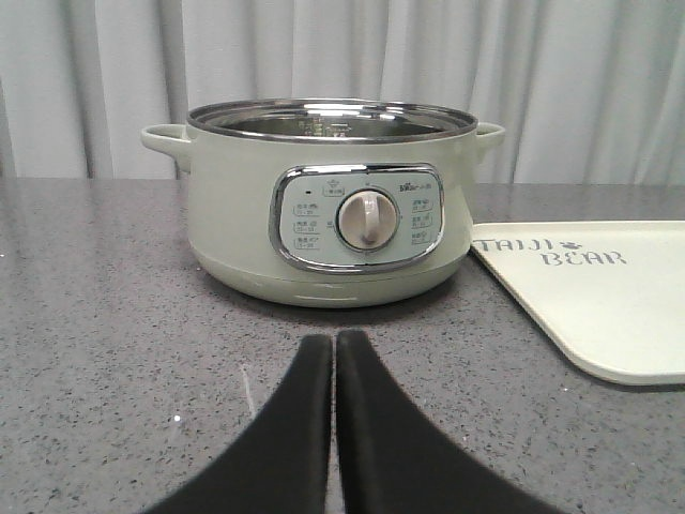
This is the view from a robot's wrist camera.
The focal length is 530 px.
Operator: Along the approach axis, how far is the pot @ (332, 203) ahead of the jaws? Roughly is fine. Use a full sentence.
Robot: Projected onto the approach axis, the distance from the fingertips to the pot @ (332, 203) comes to 0.22 metres.
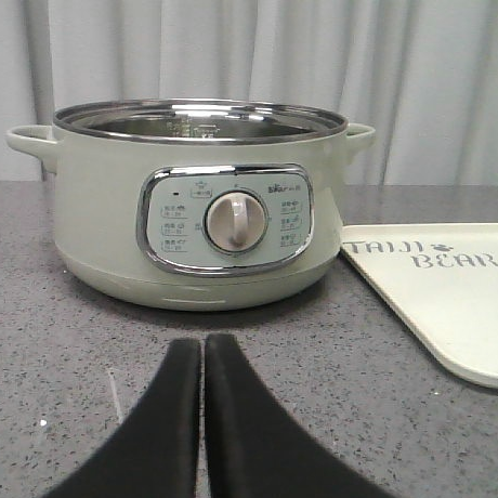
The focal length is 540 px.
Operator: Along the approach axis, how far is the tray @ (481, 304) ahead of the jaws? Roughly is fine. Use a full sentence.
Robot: Projected onto the approach axis, the distance from the fingertips to the tray @ (481, 304) comes to 0.26 metres.
